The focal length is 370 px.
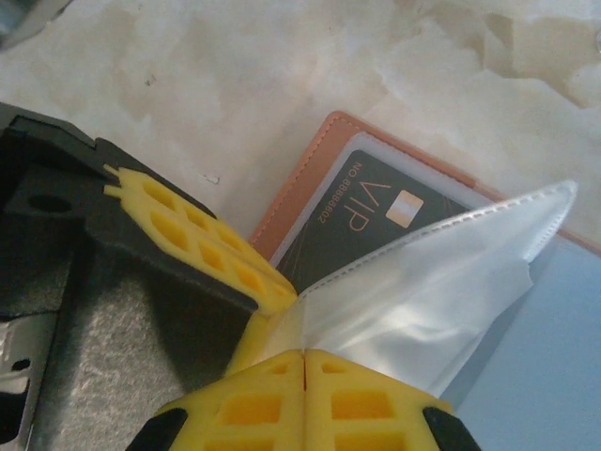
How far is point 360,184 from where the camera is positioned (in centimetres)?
13.6

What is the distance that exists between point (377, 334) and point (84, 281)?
0.09 meters

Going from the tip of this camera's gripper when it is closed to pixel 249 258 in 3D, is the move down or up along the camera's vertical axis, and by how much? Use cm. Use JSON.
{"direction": "up", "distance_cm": 2.7}

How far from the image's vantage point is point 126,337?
0.218ft

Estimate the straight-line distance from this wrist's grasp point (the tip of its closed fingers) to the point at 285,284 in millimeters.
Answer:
27

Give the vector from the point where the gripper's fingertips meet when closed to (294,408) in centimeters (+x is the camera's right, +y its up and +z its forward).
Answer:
(-0.2, 0.4, -2.9)

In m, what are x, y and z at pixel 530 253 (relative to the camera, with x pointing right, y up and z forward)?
(0.073, -0.008, 0.117)

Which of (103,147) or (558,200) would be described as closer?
(103,147)

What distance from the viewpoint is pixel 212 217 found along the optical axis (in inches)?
4.34

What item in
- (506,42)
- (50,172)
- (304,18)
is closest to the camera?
(50,172)

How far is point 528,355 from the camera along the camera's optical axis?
110mm

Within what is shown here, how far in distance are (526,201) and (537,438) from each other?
72mm

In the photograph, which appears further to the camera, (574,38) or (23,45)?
(23,45)

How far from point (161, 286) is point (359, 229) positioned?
83 millimetres

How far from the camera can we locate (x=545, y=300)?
0.11 metres

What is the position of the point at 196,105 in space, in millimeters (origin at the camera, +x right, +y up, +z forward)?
(-44, 53, 158)

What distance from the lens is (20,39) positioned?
0.614ft

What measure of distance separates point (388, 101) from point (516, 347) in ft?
0.31

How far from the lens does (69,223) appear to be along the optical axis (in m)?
0.06

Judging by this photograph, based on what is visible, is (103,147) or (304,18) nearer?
(103,147)

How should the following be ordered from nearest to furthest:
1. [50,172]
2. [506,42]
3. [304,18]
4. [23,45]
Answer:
[50,172] < [506,42] < [304,18] < [23,45]

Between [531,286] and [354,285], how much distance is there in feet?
0.18

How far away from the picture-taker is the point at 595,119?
0.393 feet

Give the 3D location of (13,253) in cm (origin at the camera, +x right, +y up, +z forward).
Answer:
(-4.4, -0.4, 5.6)

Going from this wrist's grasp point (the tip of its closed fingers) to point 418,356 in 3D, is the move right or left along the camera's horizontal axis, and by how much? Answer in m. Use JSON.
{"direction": "right", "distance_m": 0.038}

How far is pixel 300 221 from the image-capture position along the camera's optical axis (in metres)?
0.14
